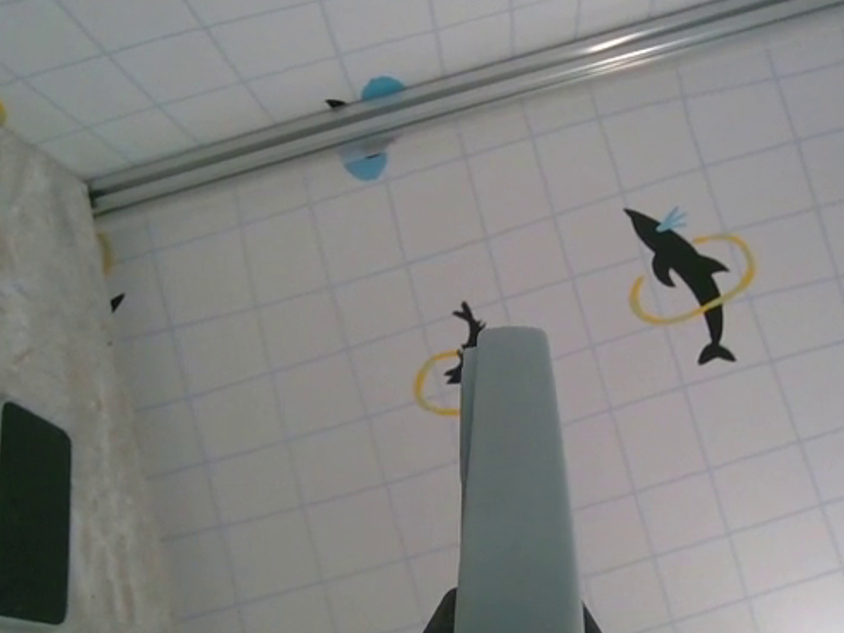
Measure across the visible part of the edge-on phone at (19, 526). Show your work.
Real span ≈ 14.7 cm
Endpoints: (15, 627), (24, 409)
Span in pixels = √((24 − 15)² + (627 − 409)²) = 218 px
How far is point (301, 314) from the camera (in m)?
0.70
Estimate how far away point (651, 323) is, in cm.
69.2
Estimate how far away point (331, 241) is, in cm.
70.8
